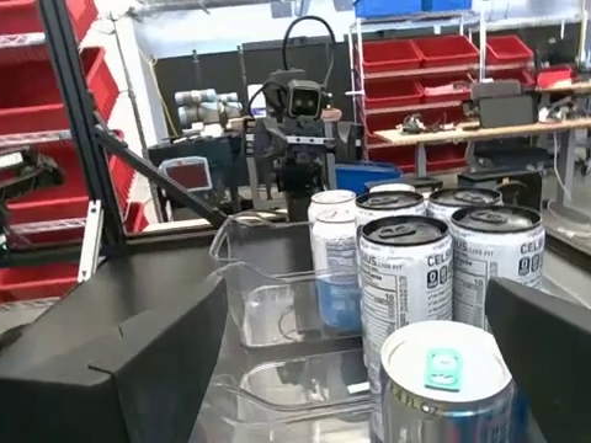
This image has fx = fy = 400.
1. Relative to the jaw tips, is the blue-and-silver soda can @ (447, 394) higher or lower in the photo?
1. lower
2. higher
1.
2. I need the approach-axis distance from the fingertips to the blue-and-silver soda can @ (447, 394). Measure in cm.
1.9 centimeters
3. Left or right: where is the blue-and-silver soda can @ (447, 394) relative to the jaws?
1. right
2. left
1.
